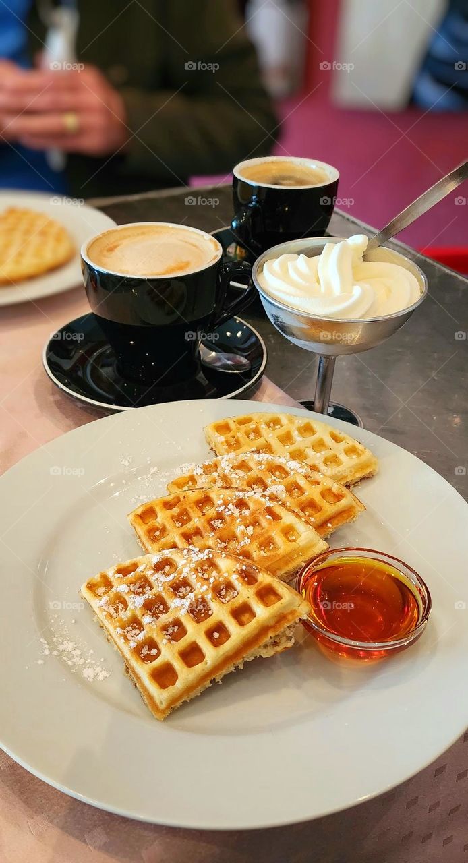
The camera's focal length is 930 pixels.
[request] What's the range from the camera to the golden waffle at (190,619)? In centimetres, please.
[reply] Roughly 41.9 cm.
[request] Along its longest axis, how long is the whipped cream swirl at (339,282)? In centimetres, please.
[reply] Best guess, 9.0 cm.
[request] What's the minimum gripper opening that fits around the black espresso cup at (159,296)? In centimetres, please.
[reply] It measures about 9.7 cm.
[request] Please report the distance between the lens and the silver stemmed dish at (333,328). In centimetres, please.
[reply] Roughly 49.3 cm.
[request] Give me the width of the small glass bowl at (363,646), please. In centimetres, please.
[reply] Around 6.0 cm, I'd say.
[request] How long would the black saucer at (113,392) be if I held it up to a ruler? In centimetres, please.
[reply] Approximately 13.5 cm.
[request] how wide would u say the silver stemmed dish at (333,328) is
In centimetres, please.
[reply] About 9.5 cm.
